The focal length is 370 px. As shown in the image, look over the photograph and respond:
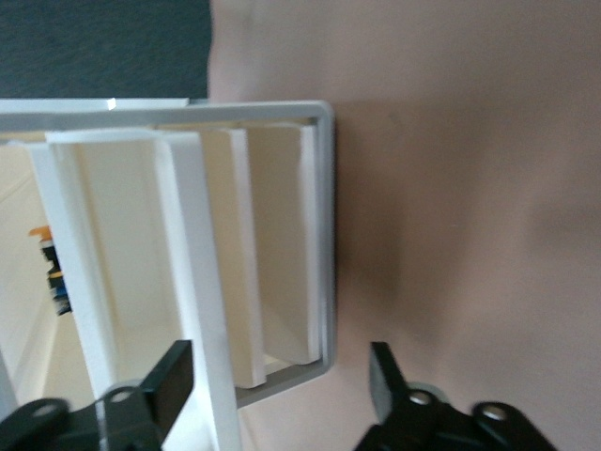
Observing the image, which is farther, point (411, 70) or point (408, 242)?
point (408, 242)

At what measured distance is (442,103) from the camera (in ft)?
0.731

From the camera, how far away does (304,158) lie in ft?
1.101

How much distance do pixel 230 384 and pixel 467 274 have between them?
0.168 m

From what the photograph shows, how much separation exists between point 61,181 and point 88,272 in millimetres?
73

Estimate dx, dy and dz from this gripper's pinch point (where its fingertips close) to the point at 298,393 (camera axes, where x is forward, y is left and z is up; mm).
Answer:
(355, -3, -172)

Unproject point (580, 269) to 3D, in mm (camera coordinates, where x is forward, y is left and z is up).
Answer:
(168, -129, -18)

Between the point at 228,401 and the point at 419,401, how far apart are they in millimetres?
172

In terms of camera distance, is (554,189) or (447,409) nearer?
(447,409)

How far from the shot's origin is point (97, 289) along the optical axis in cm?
31.6

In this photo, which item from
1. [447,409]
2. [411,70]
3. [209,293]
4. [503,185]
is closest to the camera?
[447,409]

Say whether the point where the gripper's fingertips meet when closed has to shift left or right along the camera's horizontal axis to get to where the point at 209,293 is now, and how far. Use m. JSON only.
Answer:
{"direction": "left", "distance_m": 0.045}

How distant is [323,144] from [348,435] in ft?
1.038

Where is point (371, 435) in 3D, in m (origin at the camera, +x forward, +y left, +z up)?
(0.087, -0.016, -0.050)

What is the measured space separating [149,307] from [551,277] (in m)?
0.529

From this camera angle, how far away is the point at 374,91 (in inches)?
10.91

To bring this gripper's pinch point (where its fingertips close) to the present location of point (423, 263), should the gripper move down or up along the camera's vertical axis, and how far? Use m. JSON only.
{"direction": "up", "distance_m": 0.038}

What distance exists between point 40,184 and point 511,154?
282 millimetres

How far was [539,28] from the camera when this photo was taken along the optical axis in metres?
0.168

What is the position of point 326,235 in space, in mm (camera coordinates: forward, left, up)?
(359, -23, -6)

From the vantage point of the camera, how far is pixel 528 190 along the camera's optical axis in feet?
0.605

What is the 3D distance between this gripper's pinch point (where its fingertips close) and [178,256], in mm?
91

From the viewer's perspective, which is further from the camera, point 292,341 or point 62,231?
point 292,341

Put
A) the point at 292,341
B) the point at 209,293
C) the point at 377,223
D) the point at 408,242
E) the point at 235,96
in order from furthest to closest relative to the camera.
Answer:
the point at 235,96 > the point at 292,341 > the point at 377,223 > the point at 408,242 > the point at 209,293

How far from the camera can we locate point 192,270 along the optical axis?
210 millimetres

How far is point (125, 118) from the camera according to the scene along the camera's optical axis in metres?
0.246

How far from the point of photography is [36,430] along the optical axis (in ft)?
0.312
